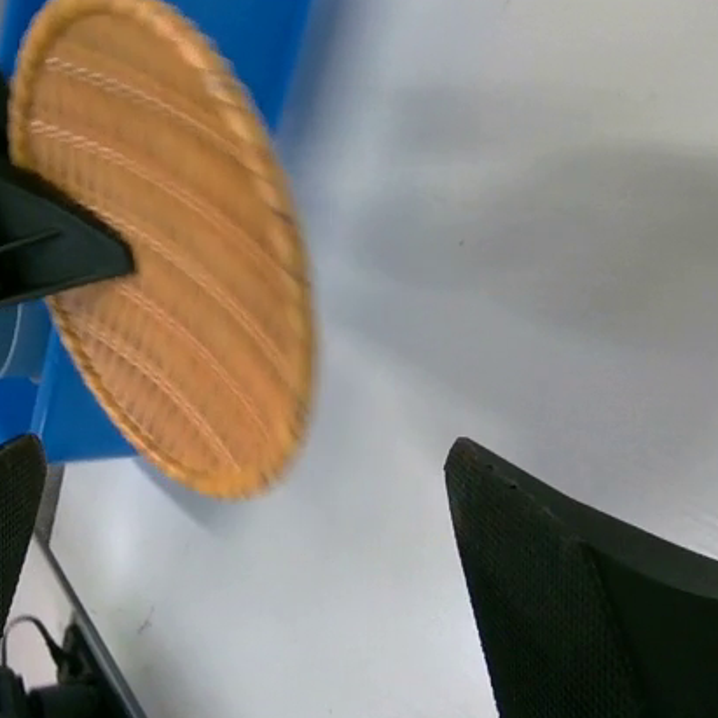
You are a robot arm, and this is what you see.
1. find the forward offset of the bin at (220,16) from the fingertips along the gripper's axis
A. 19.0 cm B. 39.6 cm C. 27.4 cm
B.
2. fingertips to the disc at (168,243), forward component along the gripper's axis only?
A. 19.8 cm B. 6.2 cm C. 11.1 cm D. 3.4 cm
C.
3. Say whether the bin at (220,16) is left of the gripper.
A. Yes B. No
A.
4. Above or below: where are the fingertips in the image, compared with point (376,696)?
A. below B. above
B.
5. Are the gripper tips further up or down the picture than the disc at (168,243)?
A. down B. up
A.
